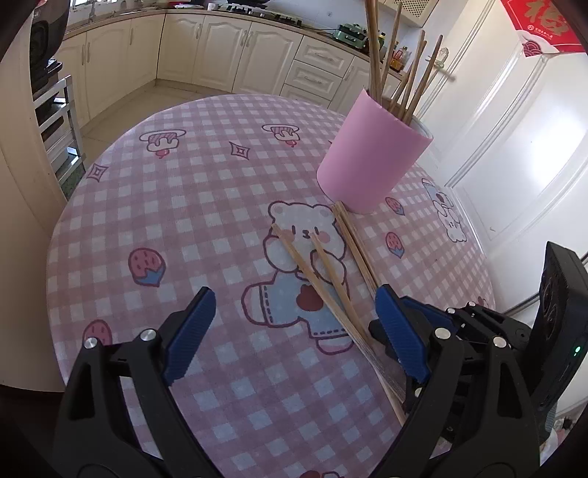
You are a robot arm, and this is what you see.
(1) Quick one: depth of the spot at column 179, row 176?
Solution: That's 0.182 m.
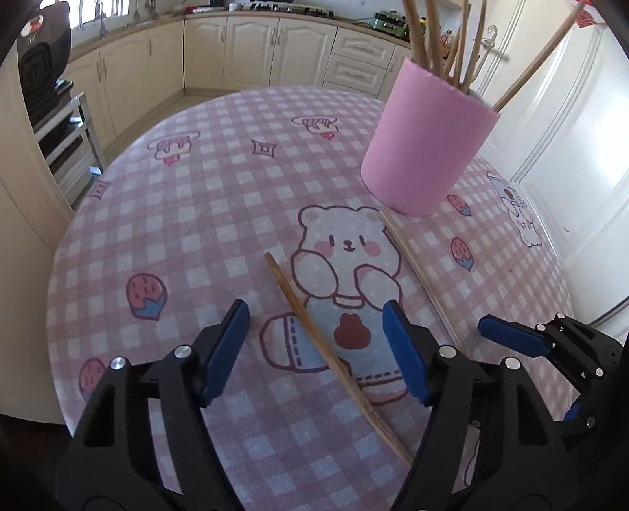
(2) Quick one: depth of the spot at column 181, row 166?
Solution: That's 0.171 m.
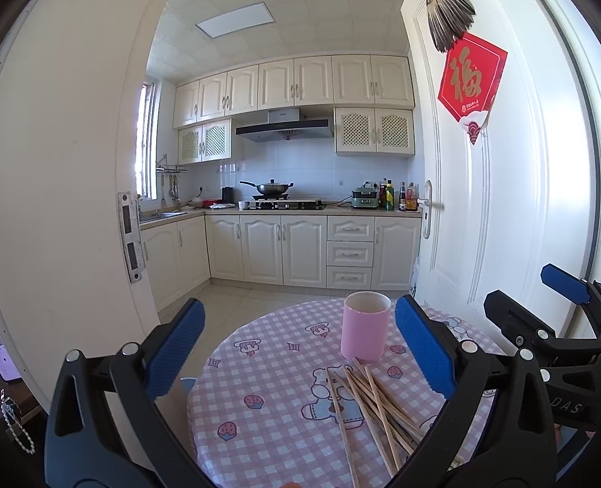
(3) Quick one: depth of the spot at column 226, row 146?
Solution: That's 2.275 m.
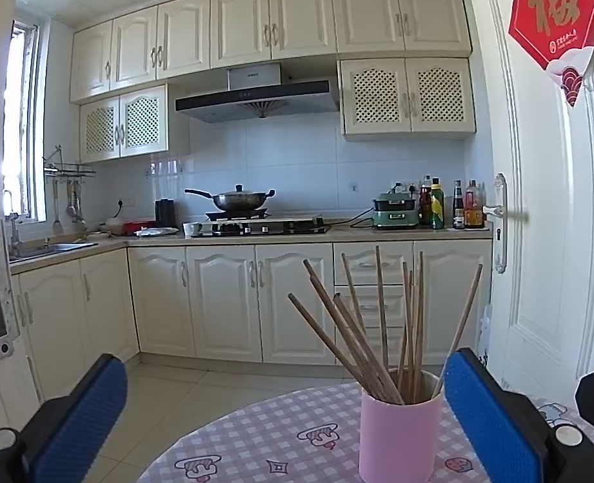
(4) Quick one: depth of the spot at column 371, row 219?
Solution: That's 2.357 m.
